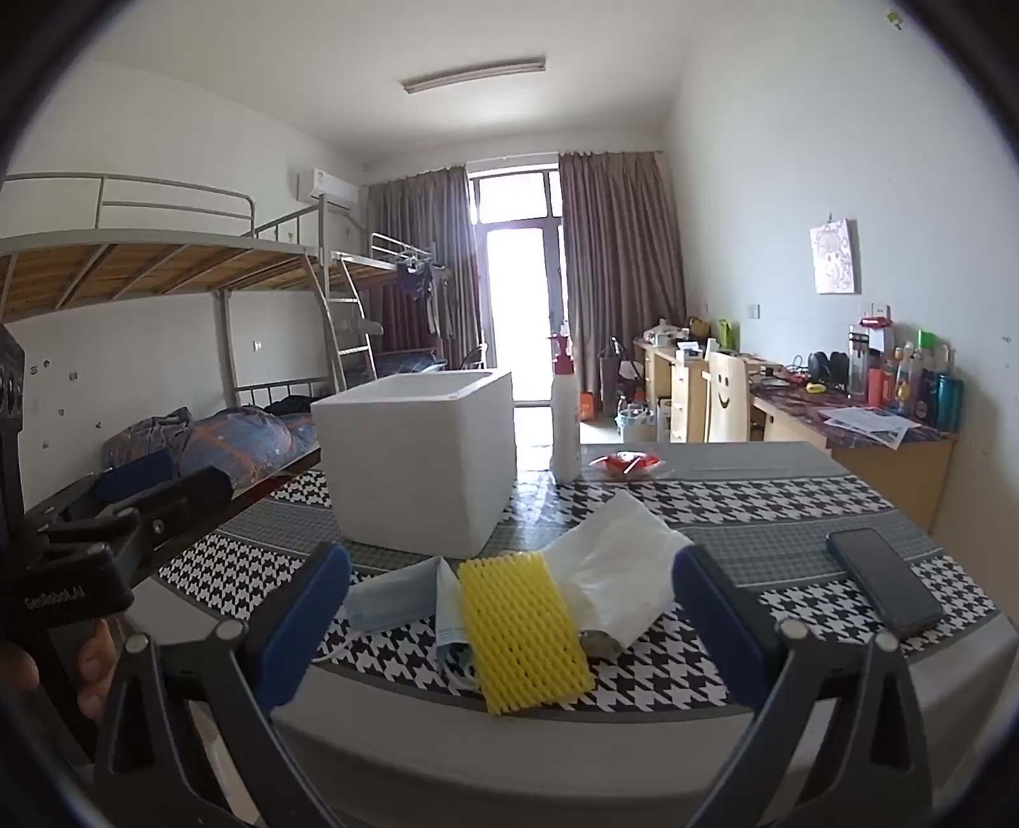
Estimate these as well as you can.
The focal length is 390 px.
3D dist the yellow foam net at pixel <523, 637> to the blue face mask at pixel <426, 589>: 9.9 centimeters
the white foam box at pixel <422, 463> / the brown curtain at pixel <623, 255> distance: 382.5 centimeters
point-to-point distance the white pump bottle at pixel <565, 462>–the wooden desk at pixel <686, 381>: 156.0 centimeters
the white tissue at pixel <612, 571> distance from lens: 26.9 centimeters
